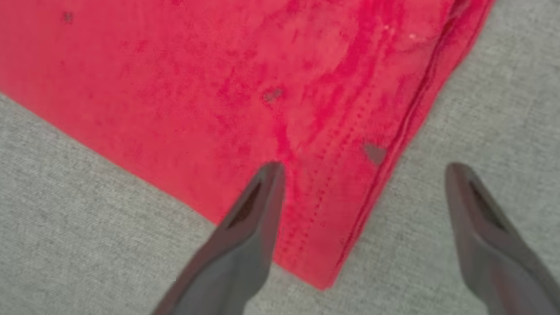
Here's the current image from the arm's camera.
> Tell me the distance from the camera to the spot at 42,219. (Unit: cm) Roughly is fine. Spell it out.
Seventeen centimetres.
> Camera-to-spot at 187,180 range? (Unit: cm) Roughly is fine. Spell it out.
Fifteen centimetres.
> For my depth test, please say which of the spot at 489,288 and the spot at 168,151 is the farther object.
The spot at 168,151.
